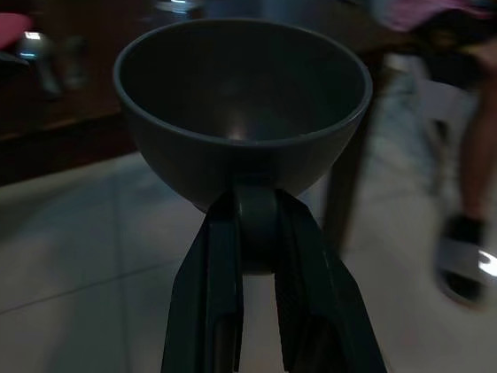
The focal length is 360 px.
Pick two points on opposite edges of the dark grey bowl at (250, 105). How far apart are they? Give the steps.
Actual size ≈ 7.6 cm
Edges: (130, 125), (370, 87)
Size in the image = √((370 - 130)² + (125 - 87)²) = 243 px
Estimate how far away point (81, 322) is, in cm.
87.4
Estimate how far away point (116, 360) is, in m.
0.810
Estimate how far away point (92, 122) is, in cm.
39.3
